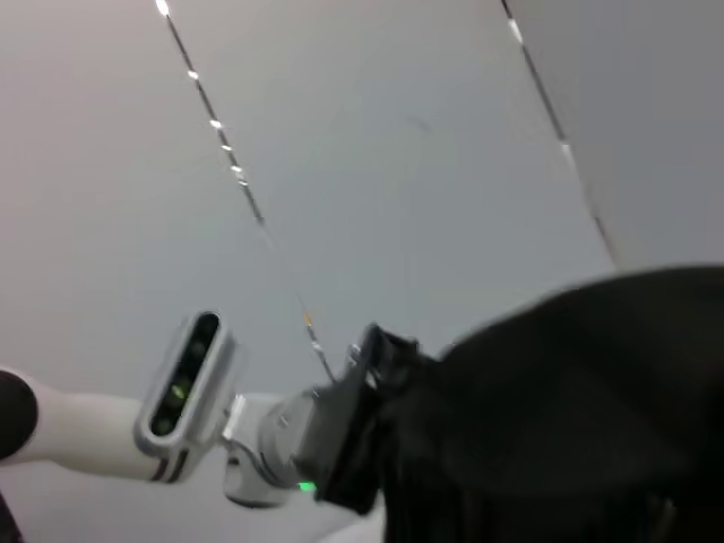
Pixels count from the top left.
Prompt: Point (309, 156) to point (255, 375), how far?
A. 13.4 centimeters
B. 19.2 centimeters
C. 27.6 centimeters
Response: C. 27.6 centimeters

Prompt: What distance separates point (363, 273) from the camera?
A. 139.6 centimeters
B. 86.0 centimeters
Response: B. 86.0 centimeters

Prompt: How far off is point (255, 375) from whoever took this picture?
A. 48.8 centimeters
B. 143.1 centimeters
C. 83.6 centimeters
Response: C. 83.6 centimeters

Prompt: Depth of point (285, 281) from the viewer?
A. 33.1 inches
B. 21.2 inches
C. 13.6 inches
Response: A. 33.1 inches

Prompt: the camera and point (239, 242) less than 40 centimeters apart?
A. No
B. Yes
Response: A. No

